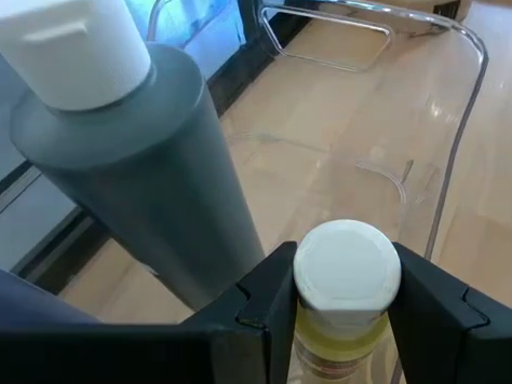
the white cap at [348, 270] width estimate (cm): 2.6
Euclidean the white cap at [348, 270]–the tall grey-blue bottle at [117, 132] (cm): 6.2
